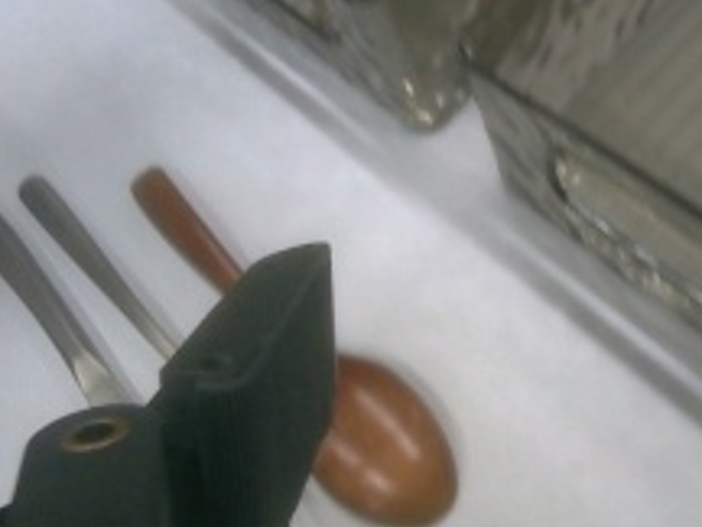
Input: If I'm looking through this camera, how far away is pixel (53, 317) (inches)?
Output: 11.5 inches.
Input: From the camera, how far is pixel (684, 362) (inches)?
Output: 8.2 inches.
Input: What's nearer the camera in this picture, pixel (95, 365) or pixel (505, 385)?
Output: Pixel (505, 385).
